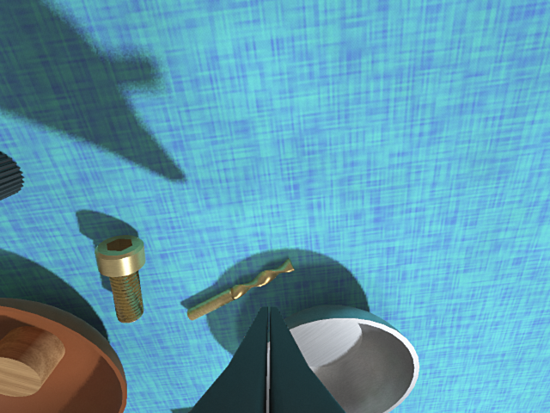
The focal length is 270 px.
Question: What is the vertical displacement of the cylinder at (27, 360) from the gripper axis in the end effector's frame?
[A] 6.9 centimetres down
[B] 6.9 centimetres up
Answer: [A]

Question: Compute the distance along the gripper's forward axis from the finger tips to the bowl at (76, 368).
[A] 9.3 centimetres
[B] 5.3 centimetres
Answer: [B]

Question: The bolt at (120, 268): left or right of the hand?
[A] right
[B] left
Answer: [B]

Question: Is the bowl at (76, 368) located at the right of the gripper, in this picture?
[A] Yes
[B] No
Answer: [B]

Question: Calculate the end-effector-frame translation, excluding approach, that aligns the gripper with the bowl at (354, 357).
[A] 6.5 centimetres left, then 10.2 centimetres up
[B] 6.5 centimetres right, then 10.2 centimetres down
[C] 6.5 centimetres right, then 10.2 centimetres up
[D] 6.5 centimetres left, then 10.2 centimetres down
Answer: [B]

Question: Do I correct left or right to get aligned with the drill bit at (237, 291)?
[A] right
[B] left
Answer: [B]

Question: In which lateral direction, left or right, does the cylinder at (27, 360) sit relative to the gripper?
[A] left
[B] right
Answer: [A]

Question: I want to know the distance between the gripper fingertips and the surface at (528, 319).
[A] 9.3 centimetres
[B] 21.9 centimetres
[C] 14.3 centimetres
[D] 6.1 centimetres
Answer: [B]

